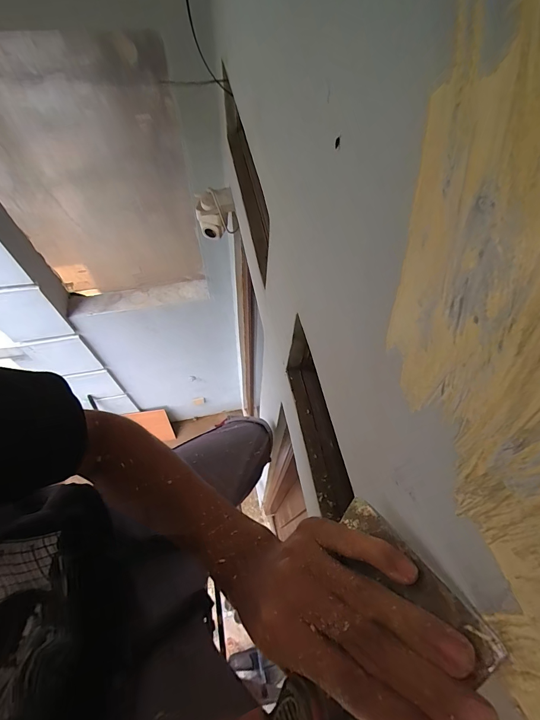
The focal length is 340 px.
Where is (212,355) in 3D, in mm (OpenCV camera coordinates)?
(-330, -25, 1957)

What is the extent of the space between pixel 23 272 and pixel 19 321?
278 millimetres

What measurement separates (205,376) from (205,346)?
267mm

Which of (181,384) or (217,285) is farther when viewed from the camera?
(181,384)

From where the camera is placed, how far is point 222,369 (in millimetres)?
2088

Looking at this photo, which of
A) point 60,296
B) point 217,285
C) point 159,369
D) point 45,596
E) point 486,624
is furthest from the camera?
point 159,369

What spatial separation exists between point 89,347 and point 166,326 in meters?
0.36

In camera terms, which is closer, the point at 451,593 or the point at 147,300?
the point at 451,593

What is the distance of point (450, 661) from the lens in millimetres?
137

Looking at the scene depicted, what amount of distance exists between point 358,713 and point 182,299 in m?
1.50

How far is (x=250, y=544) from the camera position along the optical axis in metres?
0.26

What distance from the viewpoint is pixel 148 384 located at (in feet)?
6.46

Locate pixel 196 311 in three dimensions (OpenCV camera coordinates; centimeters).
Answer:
(-34.7, -22.9, 162.5)

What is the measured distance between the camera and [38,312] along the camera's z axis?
1.32 meters

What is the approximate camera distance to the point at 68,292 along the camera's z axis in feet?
4.77

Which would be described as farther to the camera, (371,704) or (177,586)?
(177,586)

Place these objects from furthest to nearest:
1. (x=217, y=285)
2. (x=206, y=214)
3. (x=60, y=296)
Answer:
(x=217, y=285) → (x=60, y=296) → (x=206, y=214)

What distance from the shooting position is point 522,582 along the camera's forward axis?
11.9 centimetres

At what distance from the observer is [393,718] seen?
13.9 centimetres

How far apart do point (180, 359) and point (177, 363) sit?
41 mm

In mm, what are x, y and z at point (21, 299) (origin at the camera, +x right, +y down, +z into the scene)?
(-907, -220, 1253)

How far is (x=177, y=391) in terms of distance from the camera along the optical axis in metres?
2.13

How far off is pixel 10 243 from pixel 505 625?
146.0cm
